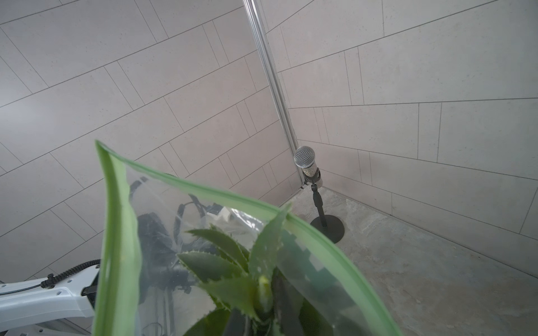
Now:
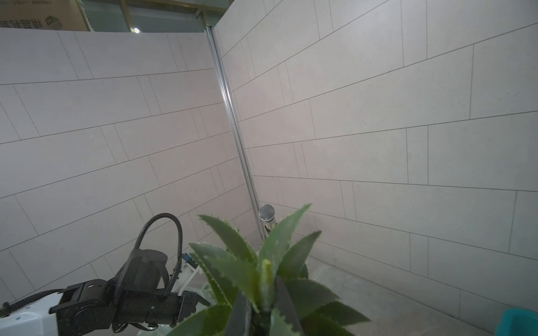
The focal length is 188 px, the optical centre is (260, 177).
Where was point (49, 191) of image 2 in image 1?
[78, 146]
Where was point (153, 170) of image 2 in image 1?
[173, 113]
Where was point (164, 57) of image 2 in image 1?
out of view
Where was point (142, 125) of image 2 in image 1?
[149, 58]
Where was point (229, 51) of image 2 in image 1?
out of view
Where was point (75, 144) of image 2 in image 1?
[85, 92]
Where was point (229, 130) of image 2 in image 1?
[254, 49]
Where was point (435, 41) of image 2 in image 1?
out of view
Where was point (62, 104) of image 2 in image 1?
[55, 43]
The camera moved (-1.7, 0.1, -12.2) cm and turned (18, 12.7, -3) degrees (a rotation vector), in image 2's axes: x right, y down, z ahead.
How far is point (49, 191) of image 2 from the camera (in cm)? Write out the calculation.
Same point in image 1: (78, 146)
Lens distortion: small
Corrected for the turn = (78, 146) rotated by (-18, -12.7, 3) degrees = (-22, 192)
Parallax in x = -22 − 49 = -71 px
Pixels from centre = -22 − 260 = -282 px
Depth = (focal length × move right − pixels from centre × move ahead) / parallax = (188 × (-1.7) − (-282) × (-12.2)) / (-71) = (-319.6 − 3440.4) / (-71) = -3760 / (-71) = 53.0 cm
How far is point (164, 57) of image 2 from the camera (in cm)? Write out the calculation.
Same point in image 1: out of view, so can't triangulate
Depth by eye ≈ 70.0 cm
